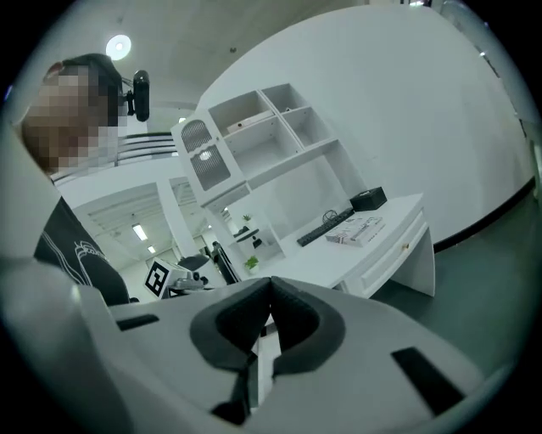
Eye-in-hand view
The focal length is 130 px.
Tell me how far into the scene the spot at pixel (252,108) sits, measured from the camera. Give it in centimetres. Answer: 83.7 cm
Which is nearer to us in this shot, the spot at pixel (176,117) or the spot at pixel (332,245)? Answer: The spot at pixel (332,245)
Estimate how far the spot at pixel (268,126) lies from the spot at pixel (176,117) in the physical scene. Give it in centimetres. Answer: 498.4 cm
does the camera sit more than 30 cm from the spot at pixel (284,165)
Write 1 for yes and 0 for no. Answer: 1
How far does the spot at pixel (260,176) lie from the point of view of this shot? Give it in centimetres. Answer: 73.9 cm
